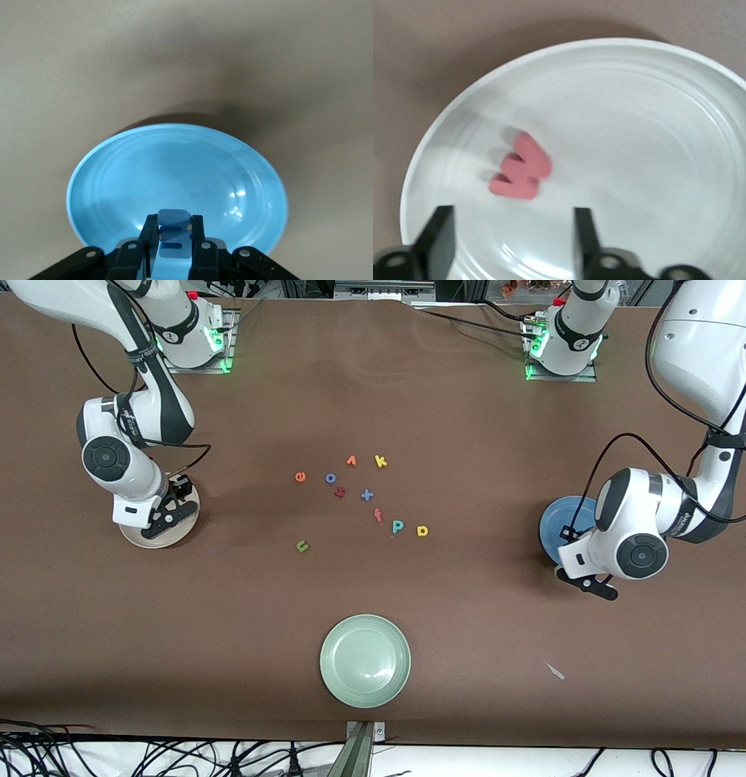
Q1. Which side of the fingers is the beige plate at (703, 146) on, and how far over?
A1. Close to 9.4cm right.

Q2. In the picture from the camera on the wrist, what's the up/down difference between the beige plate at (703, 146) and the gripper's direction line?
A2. About 2.4cm up.

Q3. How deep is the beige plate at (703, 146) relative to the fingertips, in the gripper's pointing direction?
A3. 4.0cm from the fingertips.

